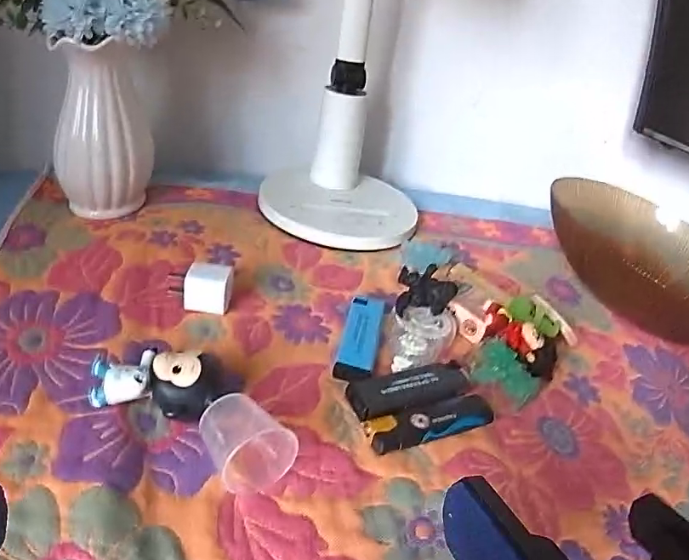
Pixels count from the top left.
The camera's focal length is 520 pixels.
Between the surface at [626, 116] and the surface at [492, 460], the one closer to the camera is the surface at [492, 460].
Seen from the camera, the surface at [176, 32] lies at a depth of 50 centimeters.
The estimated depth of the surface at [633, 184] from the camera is 70 centimeters.
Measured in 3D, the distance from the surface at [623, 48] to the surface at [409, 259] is 47 centimeters.
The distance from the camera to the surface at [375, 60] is 56 centimeters.
